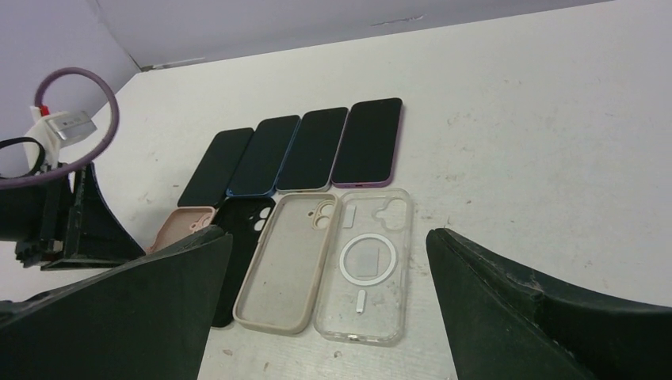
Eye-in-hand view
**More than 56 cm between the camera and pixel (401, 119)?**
no

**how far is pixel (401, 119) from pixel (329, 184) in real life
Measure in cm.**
12.9

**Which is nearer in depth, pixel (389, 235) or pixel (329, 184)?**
pixel (389, 235)

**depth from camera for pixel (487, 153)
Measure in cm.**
36.6

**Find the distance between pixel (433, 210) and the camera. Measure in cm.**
34.0

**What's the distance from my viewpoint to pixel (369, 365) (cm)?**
26.6

